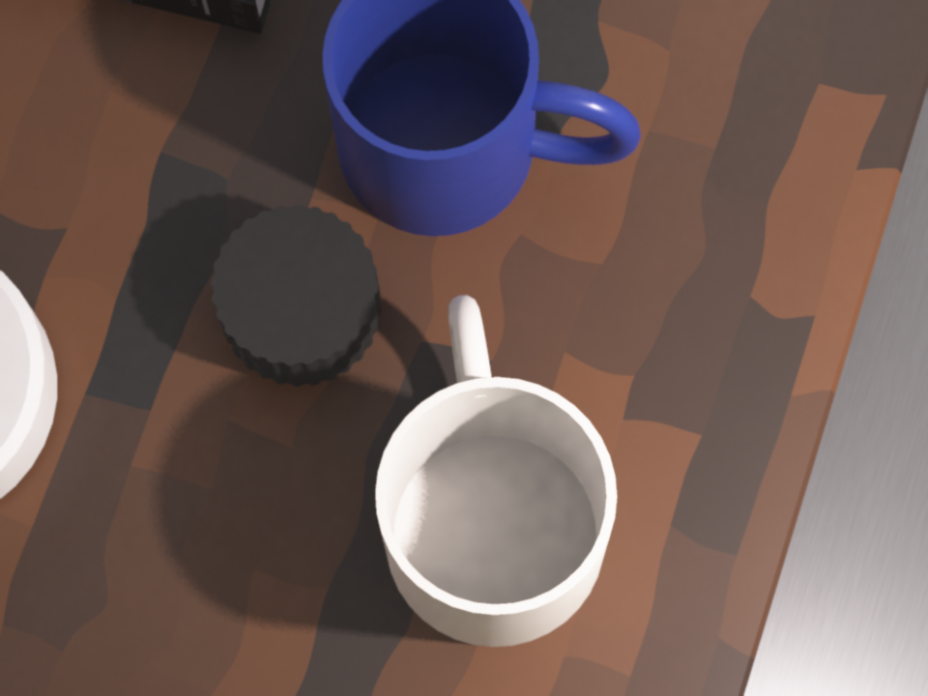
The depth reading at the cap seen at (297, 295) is 85 cm.
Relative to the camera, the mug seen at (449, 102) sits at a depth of 89 cm.
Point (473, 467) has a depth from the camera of 86 cm.
